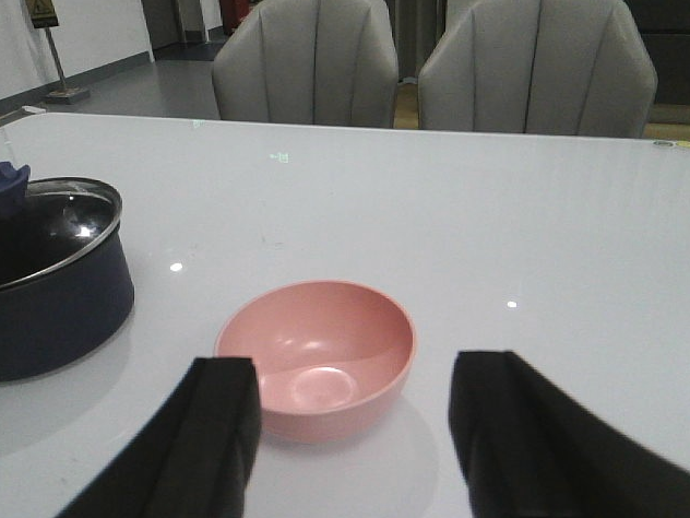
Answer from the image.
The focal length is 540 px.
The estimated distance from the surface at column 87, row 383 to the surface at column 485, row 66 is 104.8 centimetres.
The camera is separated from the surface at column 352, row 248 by 57.3 centimetres.
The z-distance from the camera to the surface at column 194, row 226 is 63.0 centimetres.
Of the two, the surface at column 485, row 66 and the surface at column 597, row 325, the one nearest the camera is the surface at column 597, row 325.
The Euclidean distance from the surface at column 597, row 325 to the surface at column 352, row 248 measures 24.5 centimetres.
